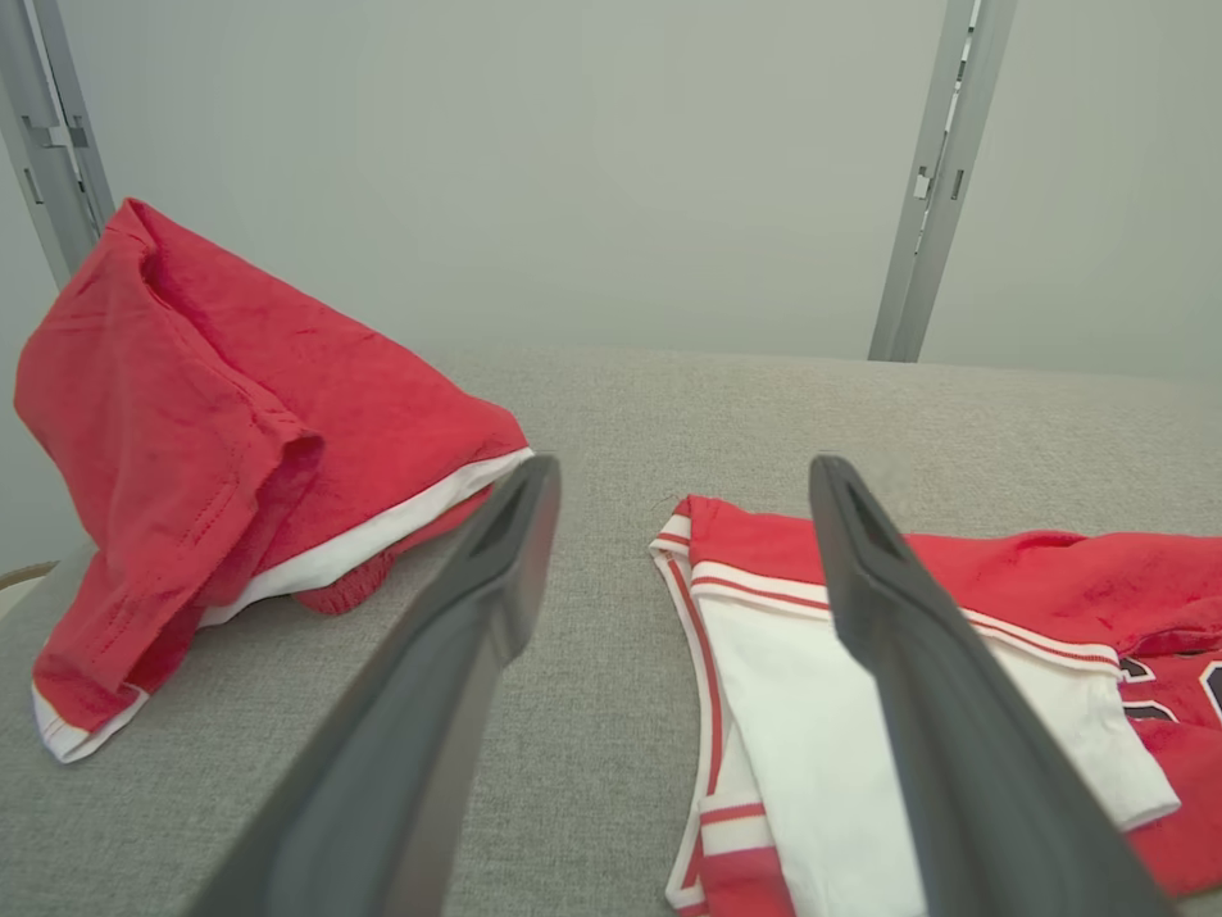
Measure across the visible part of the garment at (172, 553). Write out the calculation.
Physical size ≈ 19.3 cm
Endpoints: (45, 742), (336, 313)
Apparent size = √((336 − 45)² + (742 − 313)²) = 518 px
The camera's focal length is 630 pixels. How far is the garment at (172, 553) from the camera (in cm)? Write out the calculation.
Distance = focal length × physical size ÷ apparent size = 630 × 19.3 ÷ 518 = 23.5 cm
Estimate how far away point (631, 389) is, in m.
0.45
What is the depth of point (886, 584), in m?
0.08
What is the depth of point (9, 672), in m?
0.24
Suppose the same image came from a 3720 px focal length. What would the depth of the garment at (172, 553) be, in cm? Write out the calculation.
Distance = focal length × physical size ÷ apparent size = 3720 × 19.3 ÷ 518 = 138.6 cm
